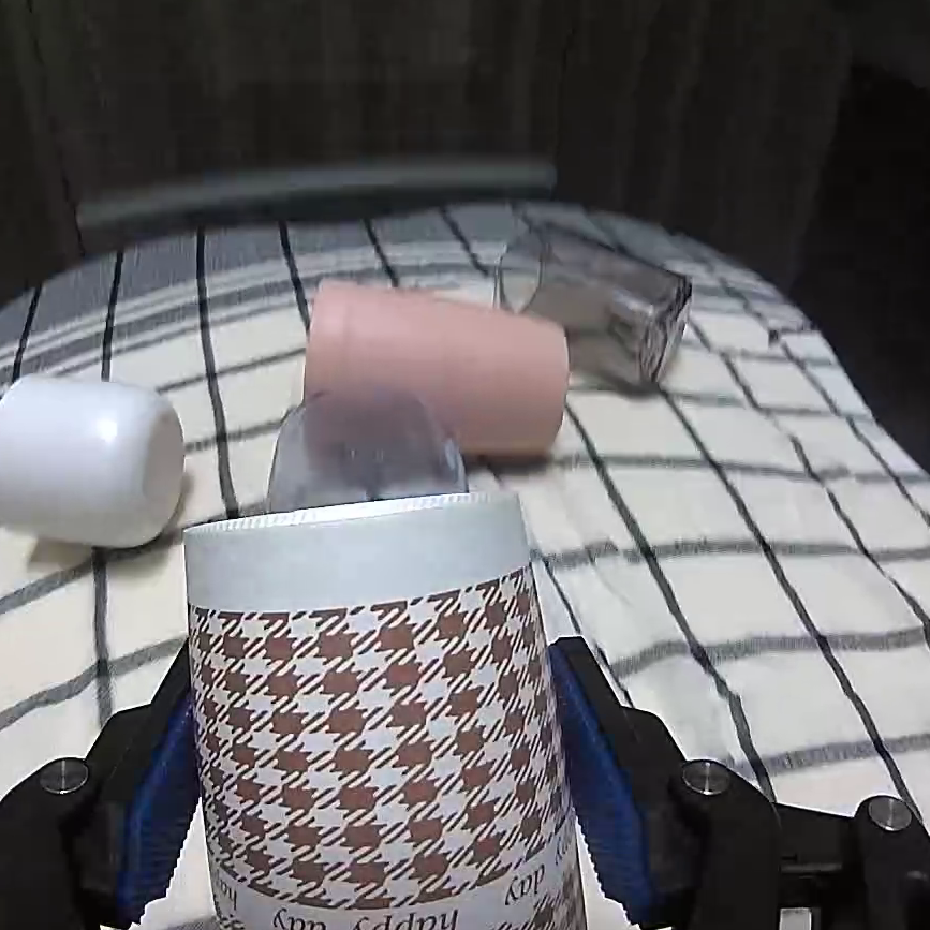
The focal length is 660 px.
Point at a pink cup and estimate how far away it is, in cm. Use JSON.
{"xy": [496, 372], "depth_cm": 25.6}
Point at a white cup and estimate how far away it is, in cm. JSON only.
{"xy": [84, 459], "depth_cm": 22.2}
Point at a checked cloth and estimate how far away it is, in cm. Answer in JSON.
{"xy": [776, 586], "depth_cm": 24.0}
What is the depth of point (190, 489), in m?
0.285
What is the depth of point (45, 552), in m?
0.258
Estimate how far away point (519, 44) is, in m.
0.612
